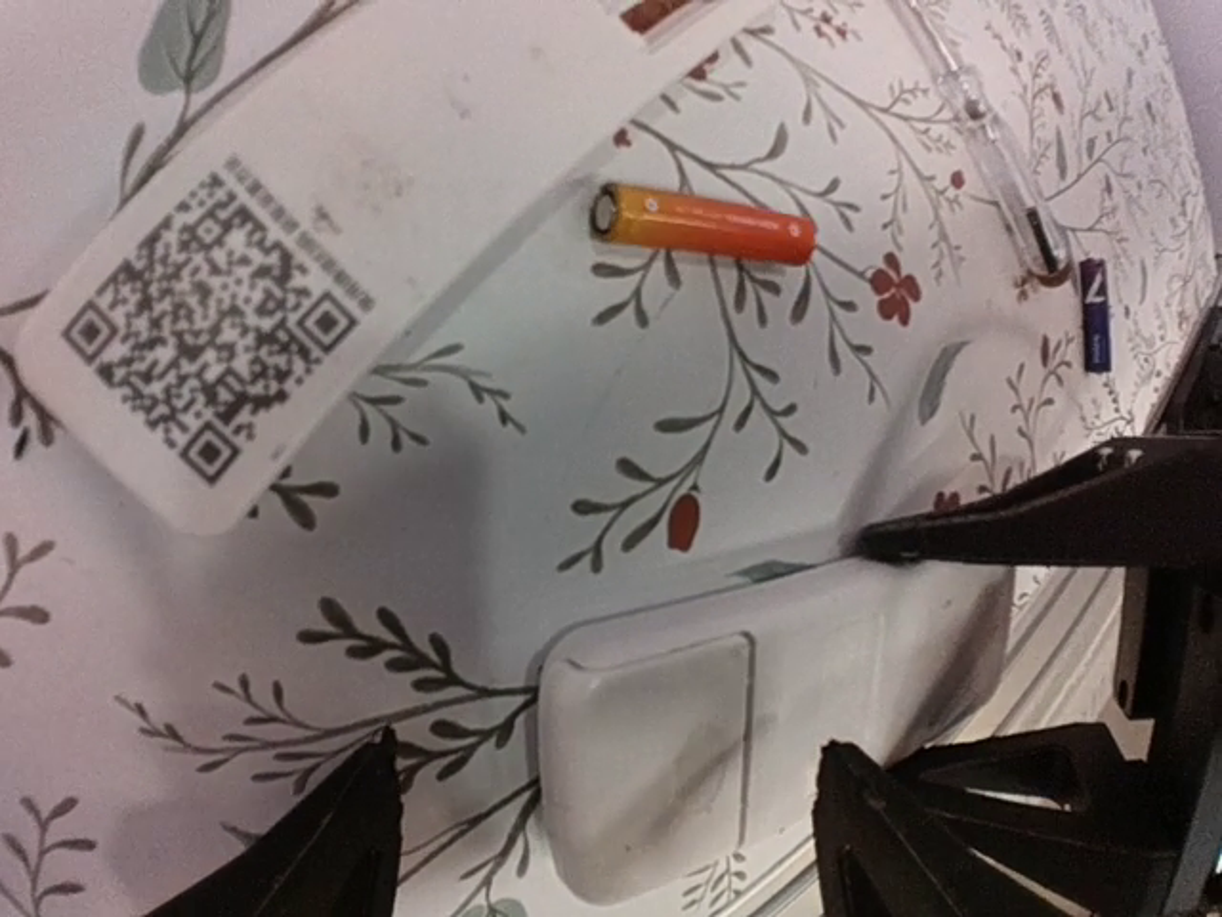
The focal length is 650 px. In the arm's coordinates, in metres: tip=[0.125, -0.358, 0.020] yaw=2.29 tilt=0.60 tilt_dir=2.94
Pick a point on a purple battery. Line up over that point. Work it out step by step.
Purple battery: pixel (1096, 310)
Where the gripper would land: (601, 772)
Offset right in the picture ≈ 0.211 m
Offset up in the picture ≈ 0.093 m
Picture right, in the arm's axes = (cos(yaw), sin(yaw)) = (cos(2.29), sin(2.29)) = (-0.659, 0.752)
Picture up, in the arm's axes = (-sin(yaw), cos(yaw)) = (-0.752, -0.659)
Move = offset right × picture right + offset up × picture up = 0.211 × (-0.659, 0.752) + 0.093 × (-0.752, -0.659) = (-0.209, 0.097) m
Target = tip + move = (0.125, -0.358) + (-0.209, 0.097) = (-0.084, -0.261) m
Distance to move = √((-0.209)² + 0.097²) = 0.230 m
Lined up before the move (within 0.02 m)? 0.230 ≥ 0.02, so no
